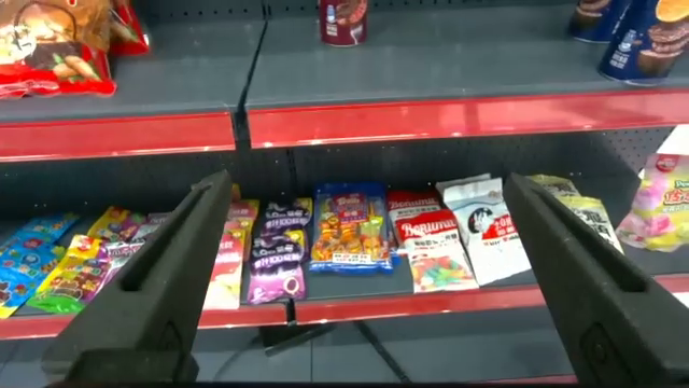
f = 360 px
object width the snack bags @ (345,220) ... 15 centimeters.
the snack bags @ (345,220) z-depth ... 74 centimeters.
